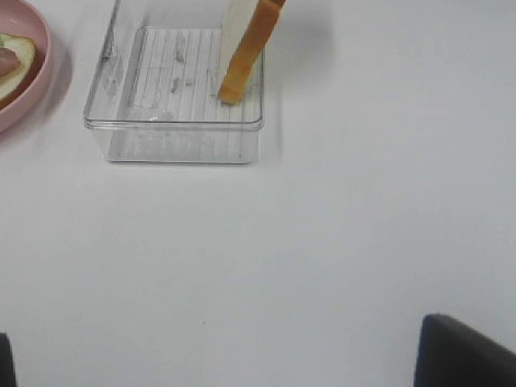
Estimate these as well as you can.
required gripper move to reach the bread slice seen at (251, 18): 1.5 in right, 2.6 in up, 12.3 in forward
